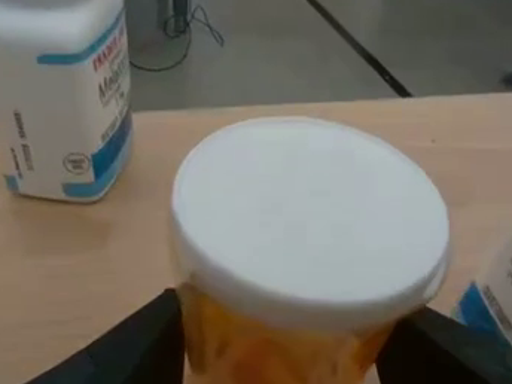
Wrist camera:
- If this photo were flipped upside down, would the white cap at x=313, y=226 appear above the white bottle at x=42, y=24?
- yes
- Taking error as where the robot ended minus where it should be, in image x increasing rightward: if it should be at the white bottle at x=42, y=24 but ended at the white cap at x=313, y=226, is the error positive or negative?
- positive
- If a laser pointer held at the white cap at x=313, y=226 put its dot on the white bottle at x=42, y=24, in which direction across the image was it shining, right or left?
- left
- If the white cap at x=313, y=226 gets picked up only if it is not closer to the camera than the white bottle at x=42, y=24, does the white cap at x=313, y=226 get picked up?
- no
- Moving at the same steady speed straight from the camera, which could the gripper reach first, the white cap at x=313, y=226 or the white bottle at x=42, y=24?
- the white cap
